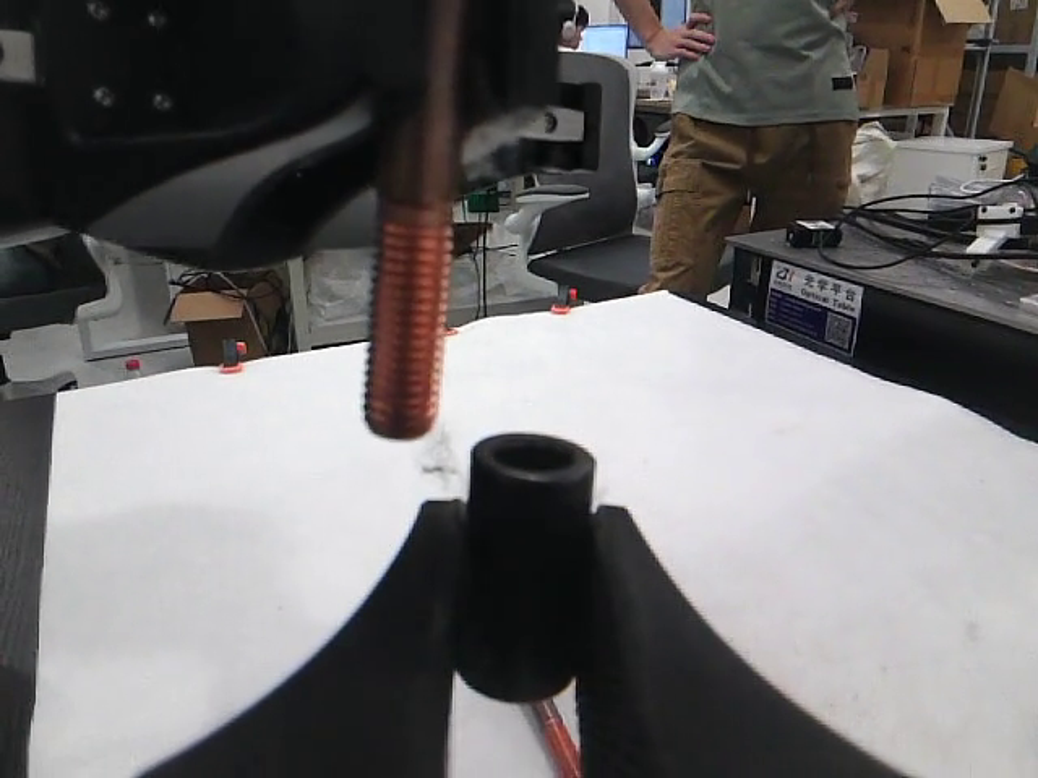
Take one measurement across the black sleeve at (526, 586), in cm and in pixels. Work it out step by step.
Actual size ≈ 3.8 cm
Endpoints: (517, 702), (539, 434)
Apparent size = √((539 - 517)² + (702 - 434)²) = 269 px
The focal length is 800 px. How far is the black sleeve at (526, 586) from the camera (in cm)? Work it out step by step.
Distance from the camera = focal length · actual size / apparent size = 800 · 3.8 / 269 = 11.3 cm
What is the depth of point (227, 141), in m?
0.12
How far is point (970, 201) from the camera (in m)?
0.92
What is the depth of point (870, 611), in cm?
40.5
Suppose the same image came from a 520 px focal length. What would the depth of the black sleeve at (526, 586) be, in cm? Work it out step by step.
Distance from the camera = focal length · actual size / apparent size = 520 · 3.8 / 269 = 7.3 cm
